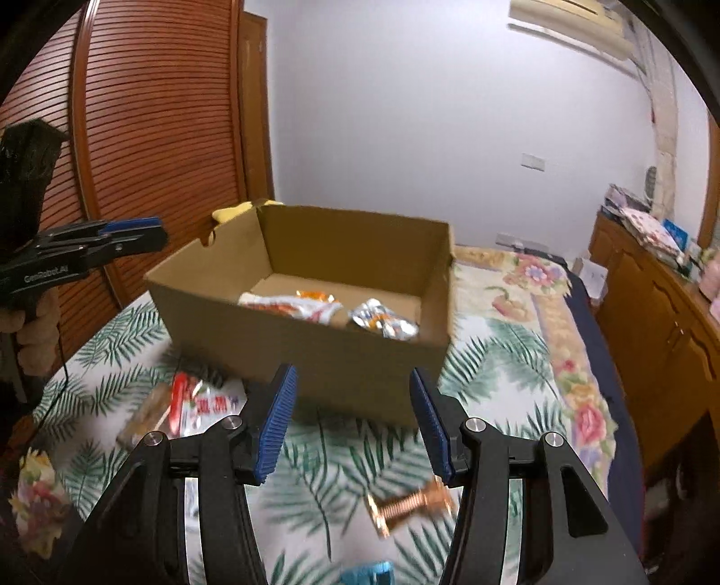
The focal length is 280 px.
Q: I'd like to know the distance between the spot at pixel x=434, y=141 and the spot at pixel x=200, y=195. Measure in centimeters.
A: 146.3
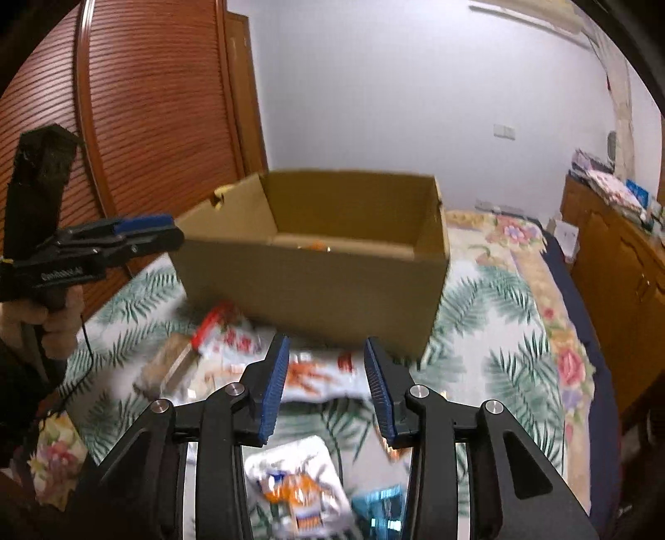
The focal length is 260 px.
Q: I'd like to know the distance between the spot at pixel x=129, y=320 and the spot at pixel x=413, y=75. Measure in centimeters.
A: 199.0
